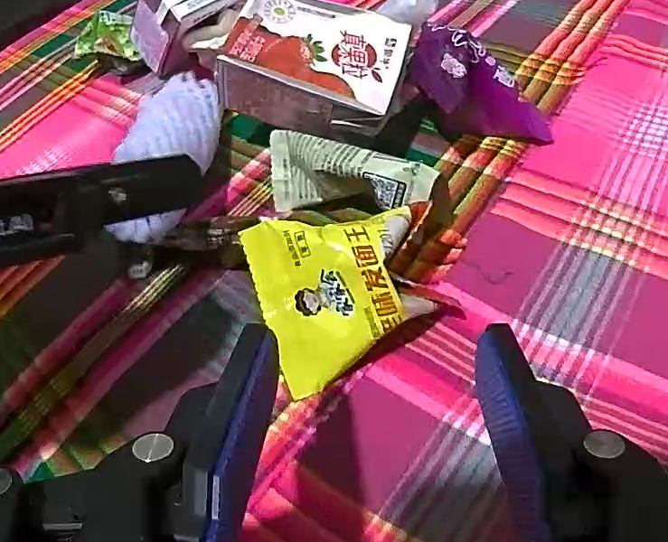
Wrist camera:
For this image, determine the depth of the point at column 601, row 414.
About 14.5 cm
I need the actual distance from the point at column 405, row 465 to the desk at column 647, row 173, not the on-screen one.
About 15.0 cm
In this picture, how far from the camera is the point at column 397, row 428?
About 15.6 cm
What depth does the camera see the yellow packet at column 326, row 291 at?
About 16.2 cm
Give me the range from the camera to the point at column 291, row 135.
About 21.7 cm
